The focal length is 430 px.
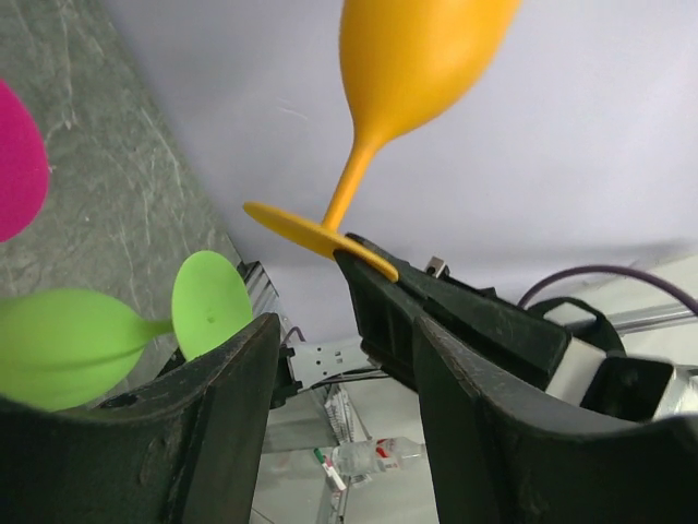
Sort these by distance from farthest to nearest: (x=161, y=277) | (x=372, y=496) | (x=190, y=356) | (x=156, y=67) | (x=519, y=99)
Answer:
(x=372, y=496), (x=156, y=67), (x=519, y=99), (x=161, y=277), (x=190, y=356)

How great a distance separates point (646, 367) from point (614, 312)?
755 millimetres

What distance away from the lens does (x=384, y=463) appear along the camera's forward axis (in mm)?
937

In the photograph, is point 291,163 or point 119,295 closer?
point 119,295

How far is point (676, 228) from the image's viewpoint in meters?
0.792

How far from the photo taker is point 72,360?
0.827ft

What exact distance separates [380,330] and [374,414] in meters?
1.031

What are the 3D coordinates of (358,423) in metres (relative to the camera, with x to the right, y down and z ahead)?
(0.029, 0.438, 1.182)

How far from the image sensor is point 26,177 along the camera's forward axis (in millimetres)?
155

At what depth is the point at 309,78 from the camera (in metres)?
0.688

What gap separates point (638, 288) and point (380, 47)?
90.6 centimetres

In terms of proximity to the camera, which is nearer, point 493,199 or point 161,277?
point 161,277

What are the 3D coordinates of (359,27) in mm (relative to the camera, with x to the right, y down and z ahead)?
(5, -100, 178)

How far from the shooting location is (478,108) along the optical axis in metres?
0.677

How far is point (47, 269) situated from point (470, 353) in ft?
1.639

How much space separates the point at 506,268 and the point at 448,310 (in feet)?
2.275

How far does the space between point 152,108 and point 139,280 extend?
0.299 meters

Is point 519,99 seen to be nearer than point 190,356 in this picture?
No

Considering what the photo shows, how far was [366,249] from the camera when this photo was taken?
19.9 cm

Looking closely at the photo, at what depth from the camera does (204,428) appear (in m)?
0.080

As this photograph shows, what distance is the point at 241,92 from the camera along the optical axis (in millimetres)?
716

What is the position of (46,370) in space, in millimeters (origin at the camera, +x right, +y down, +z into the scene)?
(-178, 62, 248)

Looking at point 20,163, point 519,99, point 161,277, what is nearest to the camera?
point 20,163
